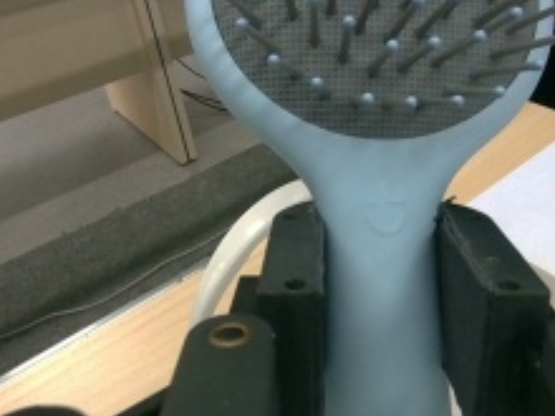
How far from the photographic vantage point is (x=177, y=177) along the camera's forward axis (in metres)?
1.72

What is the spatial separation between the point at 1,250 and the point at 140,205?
1.229 ft

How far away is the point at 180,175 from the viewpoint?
1.74 metres

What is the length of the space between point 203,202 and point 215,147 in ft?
0.97

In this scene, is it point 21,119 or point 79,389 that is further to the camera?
point 21,119

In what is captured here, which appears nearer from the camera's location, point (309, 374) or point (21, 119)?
point (309, 374)

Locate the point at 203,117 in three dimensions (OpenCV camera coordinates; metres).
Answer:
(-0.260, -0.327, 2.012)

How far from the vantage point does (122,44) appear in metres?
1.49

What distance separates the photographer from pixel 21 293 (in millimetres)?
1402

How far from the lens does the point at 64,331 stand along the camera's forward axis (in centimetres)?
129.5

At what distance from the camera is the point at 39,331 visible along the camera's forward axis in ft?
4.28

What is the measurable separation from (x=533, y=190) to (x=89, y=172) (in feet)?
5.31

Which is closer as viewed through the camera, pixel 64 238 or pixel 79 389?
pixel 79 389

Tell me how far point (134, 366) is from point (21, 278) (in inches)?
48.64

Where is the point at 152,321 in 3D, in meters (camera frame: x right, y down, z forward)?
(-0.081, 0.075, 0.371)

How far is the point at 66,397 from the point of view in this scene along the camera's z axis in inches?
13.12

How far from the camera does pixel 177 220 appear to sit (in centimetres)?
155.8
